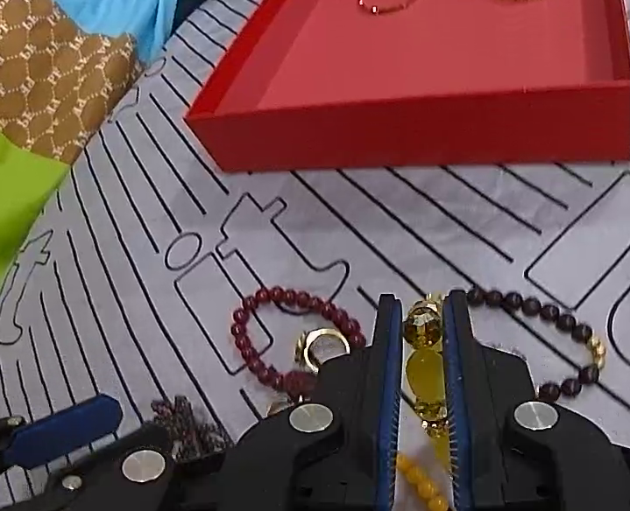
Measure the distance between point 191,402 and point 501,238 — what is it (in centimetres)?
16.5

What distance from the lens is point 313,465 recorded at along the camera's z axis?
7.8 cm

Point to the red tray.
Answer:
(421,125)

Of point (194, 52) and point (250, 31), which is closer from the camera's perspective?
point (250, 31)

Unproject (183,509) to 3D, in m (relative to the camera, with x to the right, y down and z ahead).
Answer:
(-0.021, 0.038, 0.074)

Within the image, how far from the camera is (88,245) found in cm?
35.2

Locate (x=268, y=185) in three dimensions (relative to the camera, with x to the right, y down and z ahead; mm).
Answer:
(-27, -40, 312)

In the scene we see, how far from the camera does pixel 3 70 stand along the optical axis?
44.1 cm

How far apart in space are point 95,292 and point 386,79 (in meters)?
0.23

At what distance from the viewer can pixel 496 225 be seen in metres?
0.24

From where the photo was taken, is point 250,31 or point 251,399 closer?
point 251,399

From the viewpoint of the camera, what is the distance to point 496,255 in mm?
228

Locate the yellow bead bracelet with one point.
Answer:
(426,370)

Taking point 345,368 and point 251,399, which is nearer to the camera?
point 345,368

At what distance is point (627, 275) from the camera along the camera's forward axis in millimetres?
196

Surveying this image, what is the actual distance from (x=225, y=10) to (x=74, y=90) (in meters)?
0.17

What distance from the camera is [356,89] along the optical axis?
329 mm

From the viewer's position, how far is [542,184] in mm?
236

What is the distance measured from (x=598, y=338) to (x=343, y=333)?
0.11 metres
